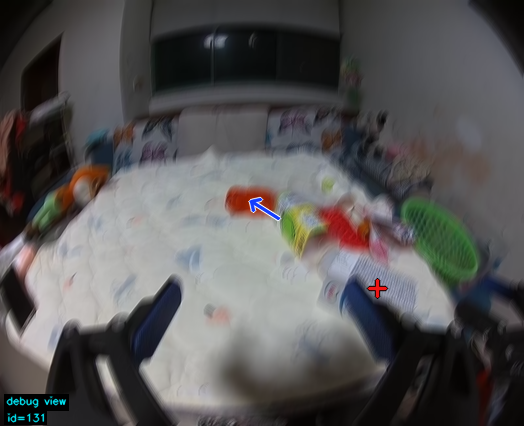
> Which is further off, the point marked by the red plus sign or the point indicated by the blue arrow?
the point indicated by the blue arrow
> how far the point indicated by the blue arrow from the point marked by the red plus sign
27.7 centimetres
